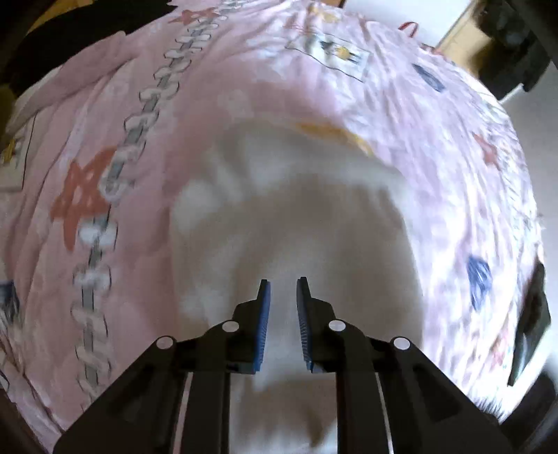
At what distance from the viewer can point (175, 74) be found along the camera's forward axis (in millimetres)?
264

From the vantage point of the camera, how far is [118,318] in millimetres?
189

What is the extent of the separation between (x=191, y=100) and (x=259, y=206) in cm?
21.0

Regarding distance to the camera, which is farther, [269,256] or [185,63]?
[185,63]

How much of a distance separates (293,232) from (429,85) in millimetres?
618

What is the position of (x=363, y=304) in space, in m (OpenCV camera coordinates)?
(0.079, 0.069, 0.185)

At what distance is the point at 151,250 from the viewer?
21.1cm

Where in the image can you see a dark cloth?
(70, 35)

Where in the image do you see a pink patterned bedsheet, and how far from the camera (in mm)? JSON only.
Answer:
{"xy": [122, 122], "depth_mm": 233}

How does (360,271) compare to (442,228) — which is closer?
(360,271)

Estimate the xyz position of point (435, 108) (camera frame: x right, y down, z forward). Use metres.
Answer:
(0.382, -0.304, 0.361)

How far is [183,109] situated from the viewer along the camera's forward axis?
9.94 inches

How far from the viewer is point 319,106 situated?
290 millimetres

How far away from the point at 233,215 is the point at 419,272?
0.872 feet

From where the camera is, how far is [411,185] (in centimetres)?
28.6

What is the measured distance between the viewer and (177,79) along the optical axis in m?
0.26

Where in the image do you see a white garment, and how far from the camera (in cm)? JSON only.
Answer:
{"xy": [279, 217], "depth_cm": 20.9}

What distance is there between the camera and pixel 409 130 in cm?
30.6

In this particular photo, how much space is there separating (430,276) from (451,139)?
1.100ft

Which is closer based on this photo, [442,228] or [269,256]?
[269,256]
